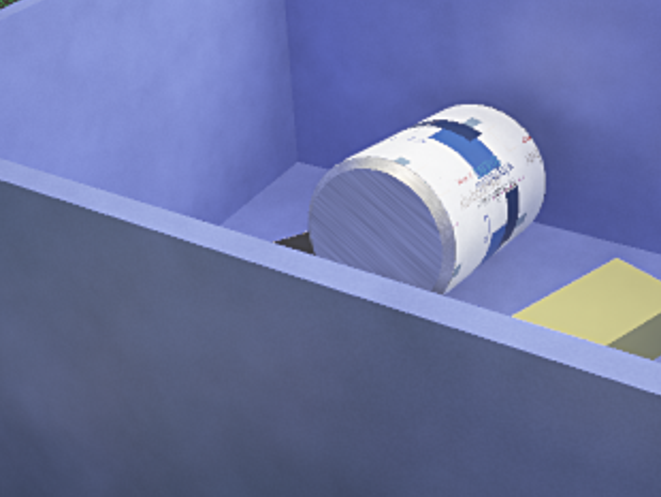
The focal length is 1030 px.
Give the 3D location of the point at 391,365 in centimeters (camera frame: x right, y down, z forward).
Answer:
(1.4, 2.7, 24.5)

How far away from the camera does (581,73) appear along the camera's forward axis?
0.504m

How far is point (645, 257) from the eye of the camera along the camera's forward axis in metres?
0.533

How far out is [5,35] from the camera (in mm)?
408

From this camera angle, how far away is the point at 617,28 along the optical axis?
483mm

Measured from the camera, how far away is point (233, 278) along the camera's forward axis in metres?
0.260

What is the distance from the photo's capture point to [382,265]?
45.7cm

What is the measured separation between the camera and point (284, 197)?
0.600 meters

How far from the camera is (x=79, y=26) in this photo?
0.443m

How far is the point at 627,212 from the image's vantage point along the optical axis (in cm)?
53.1
